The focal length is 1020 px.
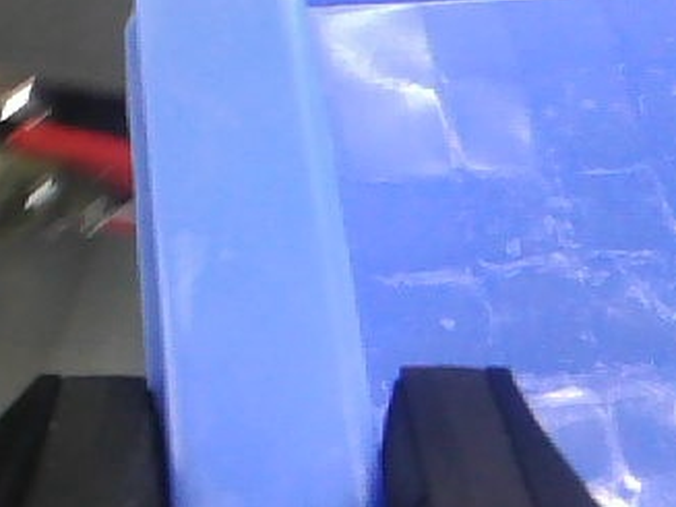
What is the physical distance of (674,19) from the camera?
0.335m

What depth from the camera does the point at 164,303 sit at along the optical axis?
0.109m

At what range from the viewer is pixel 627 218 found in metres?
0.311

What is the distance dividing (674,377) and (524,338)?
0.044 m

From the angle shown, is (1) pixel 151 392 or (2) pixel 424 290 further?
(2) pixel 424 290

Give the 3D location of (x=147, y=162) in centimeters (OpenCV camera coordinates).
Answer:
(-2.1, -1.0, 11.0)

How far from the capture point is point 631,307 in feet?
0.999

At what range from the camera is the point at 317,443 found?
10.5 cm

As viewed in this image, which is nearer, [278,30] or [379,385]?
[278,30]

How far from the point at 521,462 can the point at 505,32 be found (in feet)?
0.824

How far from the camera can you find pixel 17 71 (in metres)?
0.529

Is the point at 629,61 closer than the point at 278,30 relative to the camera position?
No

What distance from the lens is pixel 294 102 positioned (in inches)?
4.36

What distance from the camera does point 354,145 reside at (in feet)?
1.005

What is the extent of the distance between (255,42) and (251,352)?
0.034 metres

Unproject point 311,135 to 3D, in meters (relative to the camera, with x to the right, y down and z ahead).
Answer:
(-0.003, -0.013, 0.110)

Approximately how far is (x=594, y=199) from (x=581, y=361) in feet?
0.159

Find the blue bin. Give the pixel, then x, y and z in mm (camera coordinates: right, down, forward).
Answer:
(610, 203), at (80, -15, 312)
